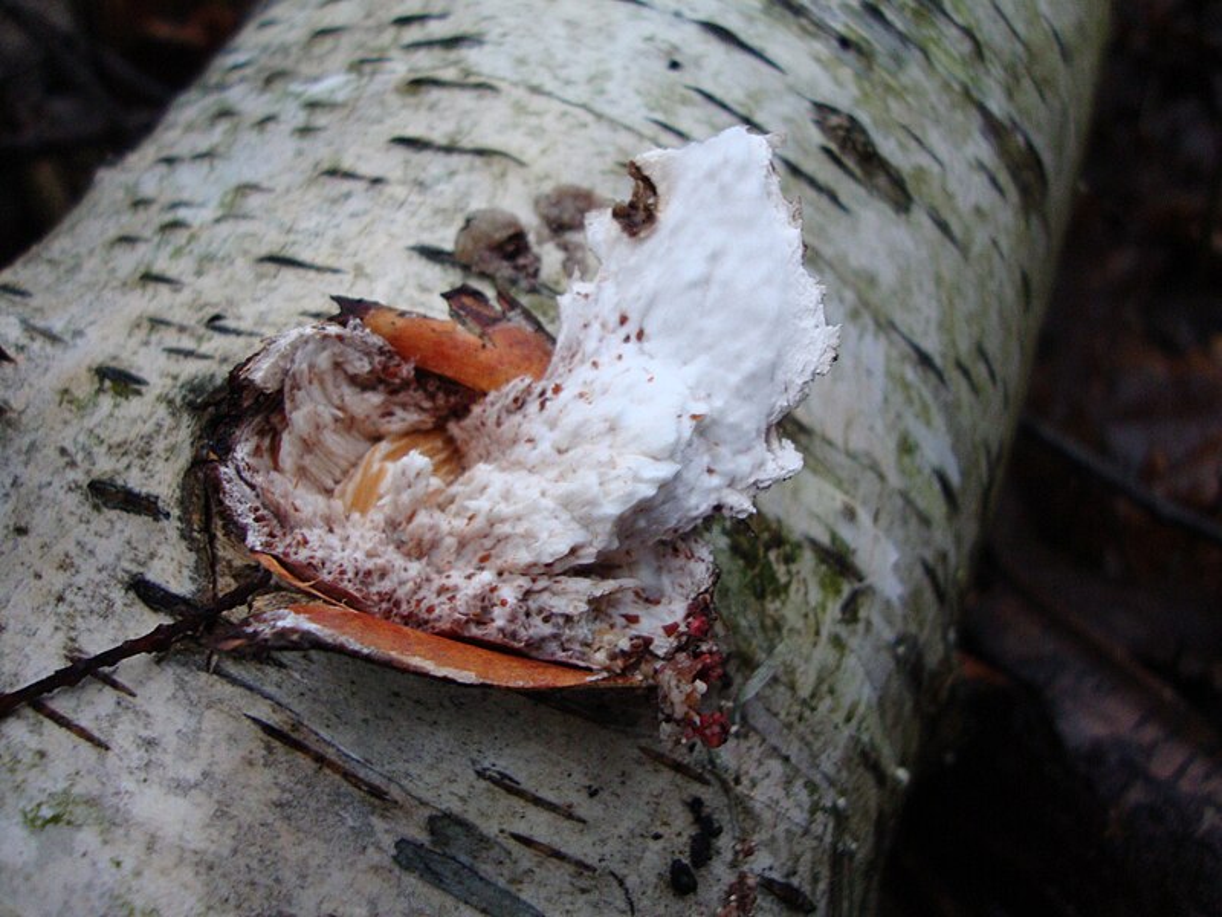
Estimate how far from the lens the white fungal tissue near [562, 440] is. about 5.2 inches
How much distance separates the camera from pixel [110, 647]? about 5.0 inches
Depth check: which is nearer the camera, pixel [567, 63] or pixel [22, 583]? pixel [22, 583]
